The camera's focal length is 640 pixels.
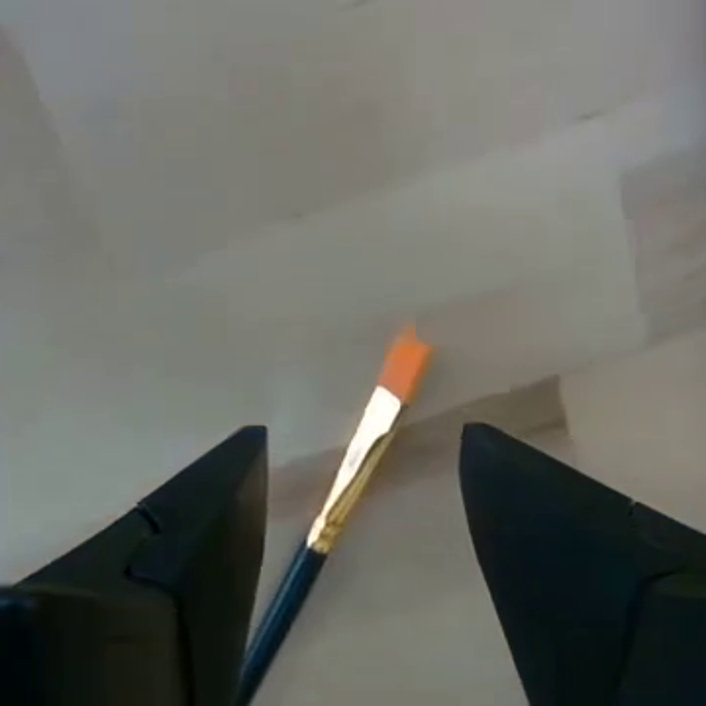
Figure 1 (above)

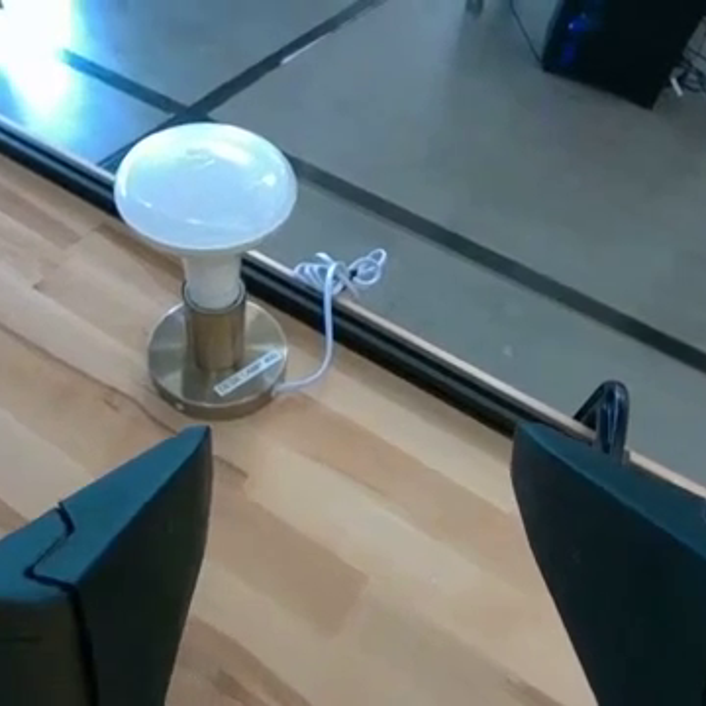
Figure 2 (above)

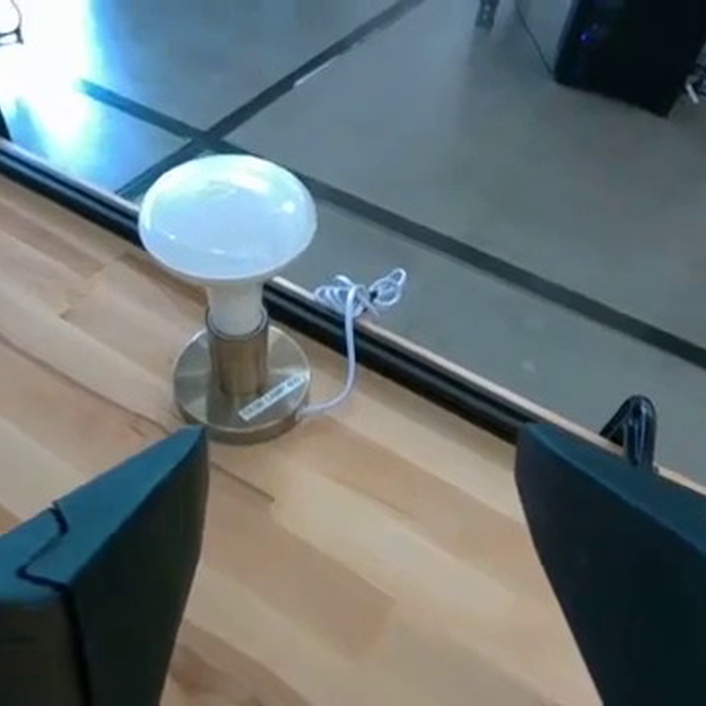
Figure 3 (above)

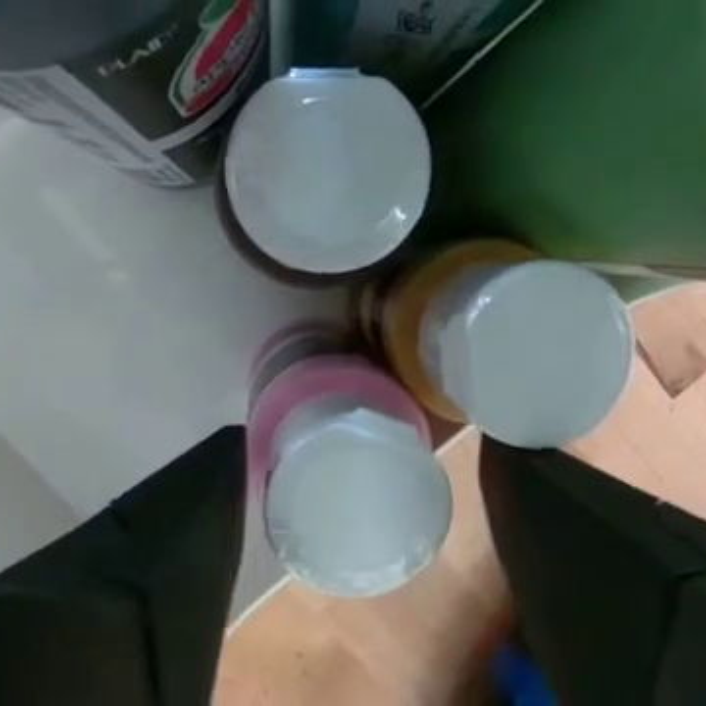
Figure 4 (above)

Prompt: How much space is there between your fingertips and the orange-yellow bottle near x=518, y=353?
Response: 0.033 m

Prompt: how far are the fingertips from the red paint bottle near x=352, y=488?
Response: 0.026 m

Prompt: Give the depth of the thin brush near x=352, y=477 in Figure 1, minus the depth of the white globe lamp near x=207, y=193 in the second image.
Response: -0.195 m

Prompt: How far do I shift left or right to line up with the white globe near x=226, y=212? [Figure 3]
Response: left 0.059 m

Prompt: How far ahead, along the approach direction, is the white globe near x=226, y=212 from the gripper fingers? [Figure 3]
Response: 0.239 m

